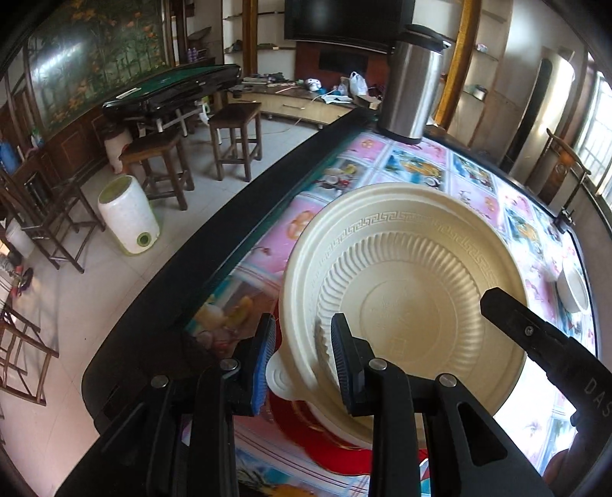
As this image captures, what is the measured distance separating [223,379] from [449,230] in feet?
0.50

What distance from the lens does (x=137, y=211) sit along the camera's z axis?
3.321 feet

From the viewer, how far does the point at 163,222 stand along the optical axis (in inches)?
50.74

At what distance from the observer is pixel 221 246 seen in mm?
270

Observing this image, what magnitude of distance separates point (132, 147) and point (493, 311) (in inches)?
65.43

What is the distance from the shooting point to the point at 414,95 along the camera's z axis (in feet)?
1.30

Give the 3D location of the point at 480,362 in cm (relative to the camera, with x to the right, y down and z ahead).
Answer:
(11.3, 6.6, 10.8)

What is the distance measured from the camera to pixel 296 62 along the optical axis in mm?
1908

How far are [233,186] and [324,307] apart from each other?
60.75 inches

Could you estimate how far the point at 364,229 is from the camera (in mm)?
139

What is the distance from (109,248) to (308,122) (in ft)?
6.85

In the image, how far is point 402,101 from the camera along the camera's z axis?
1.375ft

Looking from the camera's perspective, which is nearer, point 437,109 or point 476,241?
point 476,241

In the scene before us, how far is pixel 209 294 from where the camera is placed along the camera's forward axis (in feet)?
0.77

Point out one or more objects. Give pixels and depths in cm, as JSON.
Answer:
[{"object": "steel thermos", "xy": [410, 80], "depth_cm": 37.0}, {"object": "white bin", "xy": [128, 214], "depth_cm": 96.5}, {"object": "cream ribbed plate", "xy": [405, 290], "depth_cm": 14.8}, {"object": "red plate", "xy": [306, 431], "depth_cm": 13.8}, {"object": "white bowl", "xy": [282, 382], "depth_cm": 8.6}]

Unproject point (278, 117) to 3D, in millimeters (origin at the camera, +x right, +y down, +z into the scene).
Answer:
(-265, -1507, 2175)

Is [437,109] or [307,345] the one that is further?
[437,109]

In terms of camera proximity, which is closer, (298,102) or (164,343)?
(164,343)
